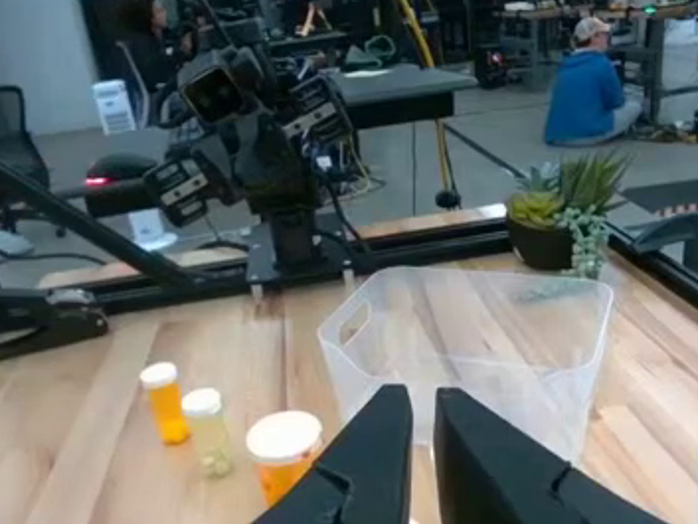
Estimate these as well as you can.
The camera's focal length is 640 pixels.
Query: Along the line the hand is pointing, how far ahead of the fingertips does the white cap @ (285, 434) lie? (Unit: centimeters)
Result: 23
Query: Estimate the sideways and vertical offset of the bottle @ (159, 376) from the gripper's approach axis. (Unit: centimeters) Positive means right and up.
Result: -17, -17
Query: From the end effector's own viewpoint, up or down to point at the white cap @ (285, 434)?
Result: down
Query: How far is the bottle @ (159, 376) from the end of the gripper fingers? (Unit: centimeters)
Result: 41
